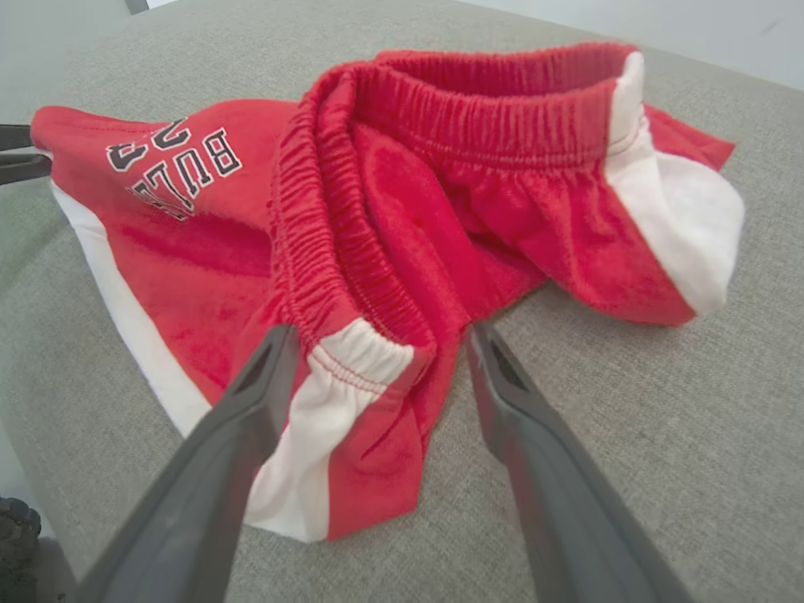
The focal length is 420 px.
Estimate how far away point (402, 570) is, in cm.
11.9
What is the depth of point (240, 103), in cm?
18.1
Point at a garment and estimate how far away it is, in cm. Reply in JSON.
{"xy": [363, 212], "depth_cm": 12.4}
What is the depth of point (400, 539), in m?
0.12
